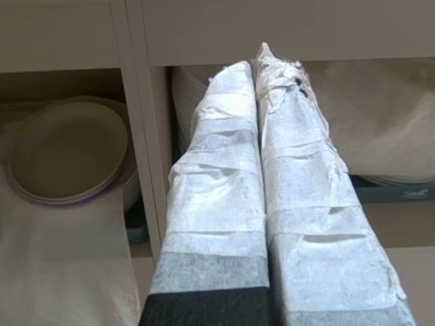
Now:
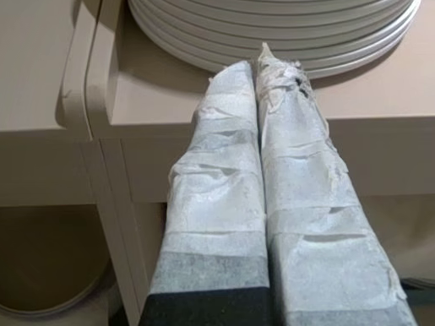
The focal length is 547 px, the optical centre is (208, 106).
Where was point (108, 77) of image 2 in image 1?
out of view
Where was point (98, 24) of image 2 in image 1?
out of view
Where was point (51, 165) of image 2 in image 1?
[89, 24]
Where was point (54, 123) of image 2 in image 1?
out of view
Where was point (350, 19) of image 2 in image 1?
out of view
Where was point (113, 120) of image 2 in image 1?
out of view
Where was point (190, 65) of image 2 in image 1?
out of view
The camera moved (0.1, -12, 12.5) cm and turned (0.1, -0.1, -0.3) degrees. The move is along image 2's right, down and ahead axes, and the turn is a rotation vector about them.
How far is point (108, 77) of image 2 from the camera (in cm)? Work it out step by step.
Same point in image 1: out of view, so can't triangulate
Depth by eye: about 36.9 cm
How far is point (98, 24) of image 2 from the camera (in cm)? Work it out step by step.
Same point in image 1: out of view, so can't triangulate
Depth by eye: about 40.6 cm
